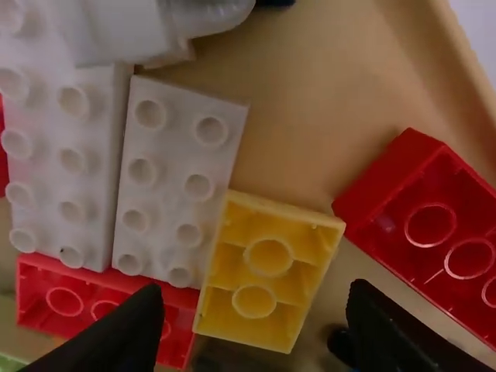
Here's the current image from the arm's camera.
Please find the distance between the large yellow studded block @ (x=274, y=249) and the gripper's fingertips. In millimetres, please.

around 18 millimetres

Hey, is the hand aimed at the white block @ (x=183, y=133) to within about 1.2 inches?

no

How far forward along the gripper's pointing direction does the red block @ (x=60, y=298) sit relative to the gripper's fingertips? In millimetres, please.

around 8 millimetres

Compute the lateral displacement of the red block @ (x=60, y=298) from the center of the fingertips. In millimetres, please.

left by 69 millimetres

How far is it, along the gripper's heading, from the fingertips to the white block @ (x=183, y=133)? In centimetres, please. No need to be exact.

around 1 centimetre

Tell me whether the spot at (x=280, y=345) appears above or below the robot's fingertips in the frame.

below

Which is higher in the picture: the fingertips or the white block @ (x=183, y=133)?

the white block @ (x=183, y=133)

